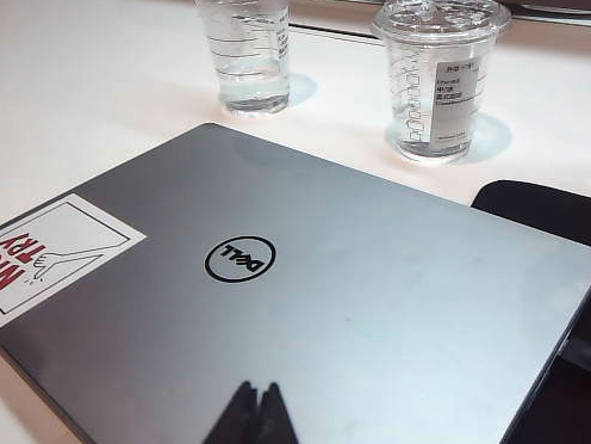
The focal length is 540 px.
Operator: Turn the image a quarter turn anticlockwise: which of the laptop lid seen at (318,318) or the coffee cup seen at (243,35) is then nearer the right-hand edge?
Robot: the laptop lid
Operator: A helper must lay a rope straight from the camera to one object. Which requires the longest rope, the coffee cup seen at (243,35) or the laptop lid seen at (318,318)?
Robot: the coffee cup
